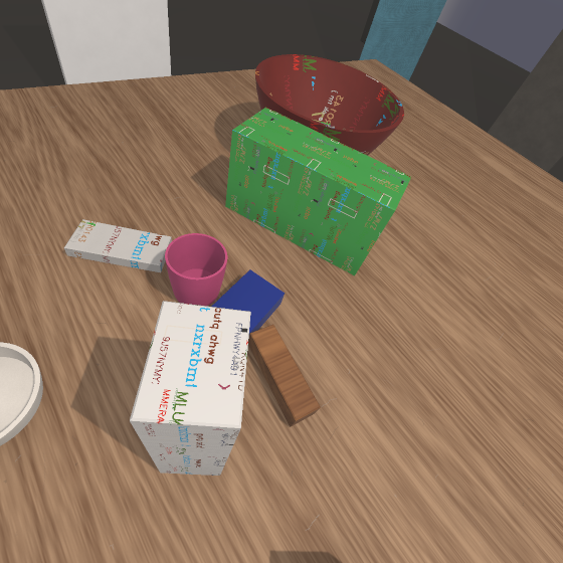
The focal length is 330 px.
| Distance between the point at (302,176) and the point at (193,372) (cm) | 22 cm |
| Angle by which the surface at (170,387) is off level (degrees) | 0° |
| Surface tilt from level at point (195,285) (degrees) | 88° |
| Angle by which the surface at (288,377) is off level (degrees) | 0° |
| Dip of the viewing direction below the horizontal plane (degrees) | 52° |
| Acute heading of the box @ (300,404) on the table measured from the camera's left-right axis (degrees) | 61° |
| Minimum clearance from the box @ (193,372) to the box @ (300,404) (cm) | 3 cm |
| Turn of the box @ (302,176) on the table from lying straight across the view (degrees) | 28° |
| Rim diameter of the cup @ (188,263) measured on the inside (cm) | 4 cm |
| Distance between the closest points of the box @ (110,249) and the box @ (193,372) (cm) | 11 cm |
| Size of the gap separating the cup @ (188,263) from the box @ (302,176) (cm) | 8 cm |
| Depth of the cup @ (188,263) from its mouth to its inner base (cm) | 4 cm |
